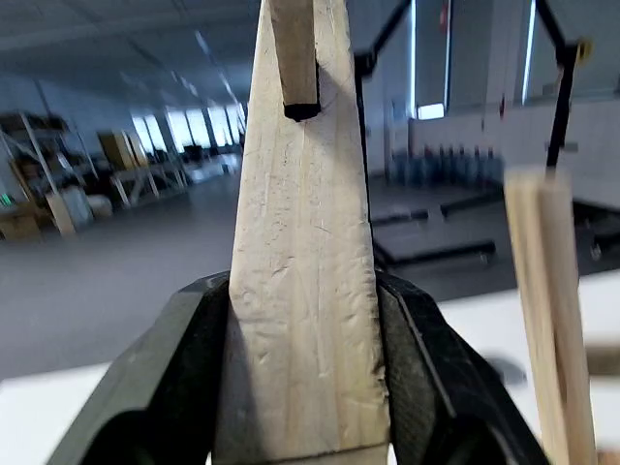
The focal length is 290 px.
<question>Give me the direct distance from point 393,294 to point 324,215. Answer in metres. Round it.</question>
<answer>0.03m.</answer>
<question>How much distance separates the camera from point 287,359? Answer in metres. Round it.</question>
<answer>0.07m.</answer>
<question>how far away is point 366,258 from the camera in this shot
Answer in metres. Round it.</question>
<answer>0.08m.</answer>
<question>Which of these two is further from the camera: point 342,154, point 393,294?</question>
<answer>Point 342,154.</answer>
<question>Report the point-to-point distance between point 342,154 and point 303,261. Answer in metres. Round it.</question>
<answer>0.04m.</answer>
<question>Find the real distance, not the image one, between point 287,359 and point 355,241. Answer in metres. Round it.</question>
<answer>0.04m.</answer>
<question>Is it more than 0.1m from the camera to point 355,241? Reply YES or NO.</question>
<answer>NO.</answer>
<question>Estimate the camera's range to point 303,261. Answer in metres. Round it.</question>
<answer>0.08m.</answer>
